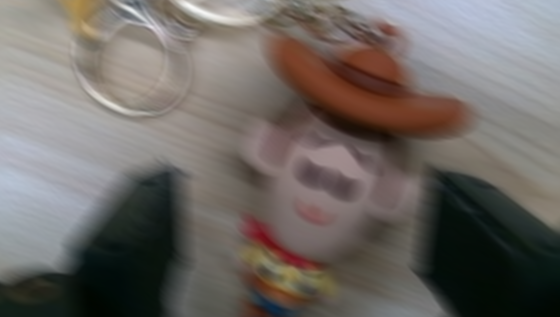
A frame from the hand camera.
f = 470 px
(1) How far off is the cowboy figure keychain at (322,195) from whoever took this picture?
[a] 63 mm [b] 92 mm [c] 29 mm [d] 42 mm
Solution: b
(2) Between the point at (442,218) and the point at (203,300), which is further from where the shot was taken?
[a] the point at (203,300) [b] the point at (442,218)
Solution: a
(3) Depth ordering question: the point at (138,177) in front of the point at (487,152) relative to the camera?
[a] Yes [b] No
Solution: a
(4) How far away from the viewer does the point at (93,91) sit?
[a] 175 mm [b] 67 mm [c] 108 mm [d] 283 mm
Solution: c
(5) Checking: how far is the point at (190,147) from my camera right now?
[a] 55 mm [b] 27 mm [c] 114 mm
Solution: c
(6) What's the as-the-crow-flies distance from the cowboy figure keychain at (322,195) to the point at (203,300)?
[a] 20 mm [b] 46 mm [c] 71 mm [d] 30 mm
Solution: b
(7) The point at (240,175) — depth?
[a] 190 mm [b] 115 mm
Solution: b
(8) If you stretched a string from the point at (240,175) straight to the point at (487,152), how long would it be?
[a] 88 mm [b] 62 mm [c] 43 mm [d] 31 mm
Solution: b
